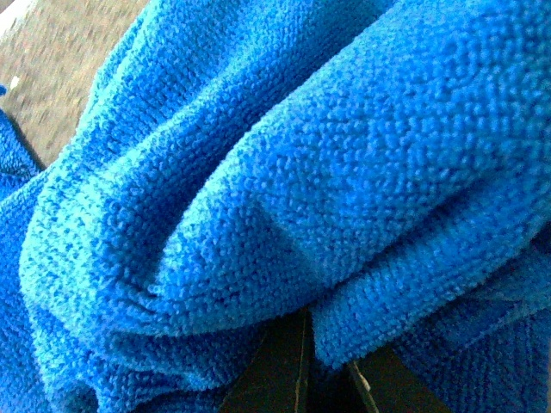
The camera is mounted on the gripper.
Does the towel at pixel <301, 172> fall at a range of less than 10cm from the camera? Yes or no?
Yes
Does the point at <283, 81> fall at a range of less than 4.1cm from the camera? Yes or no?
No
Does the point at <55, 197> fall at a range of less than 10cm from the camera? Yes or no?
Yes
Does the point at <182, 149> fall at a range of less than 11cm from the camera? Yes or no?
Yes
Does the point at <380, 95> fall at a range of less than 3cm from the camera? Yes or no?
No
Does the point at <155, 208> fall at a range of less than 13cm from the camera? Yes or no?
Yes
